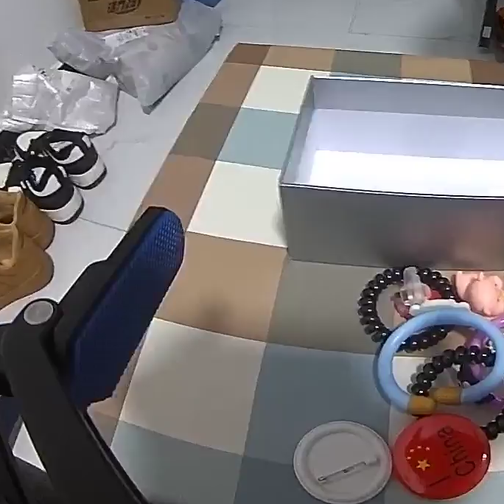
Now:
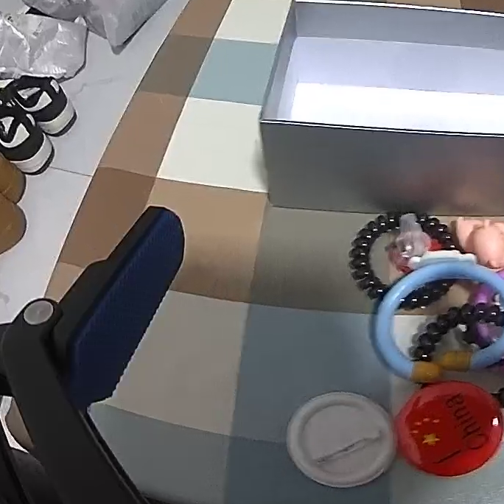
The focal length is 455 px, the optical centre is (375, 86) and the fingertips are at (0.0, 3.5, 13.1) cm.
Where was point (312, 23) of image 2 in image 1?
[329, 97]
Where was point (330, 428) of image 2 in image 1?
[332, 452]
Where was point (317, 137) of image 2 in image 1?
[331, 199]
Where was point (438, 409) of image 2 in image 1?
[429, 438]
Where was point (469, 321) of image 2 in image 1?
[462, 362]
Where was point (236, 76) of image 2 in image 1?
[260, 142]
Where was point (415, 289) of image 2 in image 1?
[415, 333]
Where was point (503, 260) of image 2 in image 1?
[496, 309]
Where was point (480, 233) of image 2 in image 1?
[475, 285]
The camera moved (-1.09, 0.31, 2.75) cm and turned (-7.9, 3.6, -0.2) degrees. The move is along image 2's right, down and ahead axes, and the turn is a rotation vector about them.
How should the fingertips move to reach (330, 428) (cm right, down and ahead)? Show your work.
In image 1: (332, 452)
Lens distortion: too large to triangulate
Depth ≈ 13.7 cm
Right of the camera ≈ -1.7 cm
Down from the camera ≈ 13.0 cm
Offset = (right, down, depth) - fingertips = (-1.7, 13.0, 13.7) - (0.0, 3.5, 13.1) = (-1.7, 9.5, 0.6) cm
Between the fingers? no
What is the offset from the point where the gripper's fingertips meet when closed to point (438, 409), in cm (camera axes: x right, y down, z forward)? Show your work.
In image 1: (429, 438)
Lens distortion: too large to triangulate
Depth ≈ 13.6 cm
Right of the camera ≈ 2.3 cm
Down from the camera ≈ 11.9 cm
Offset = (right, down, depth) - fingertips = (2.3, 11.9, 13.6) - (0.0, 3.5, 13.1) = (2.3, 8.4, 0.5) cm
Between the fingers? no
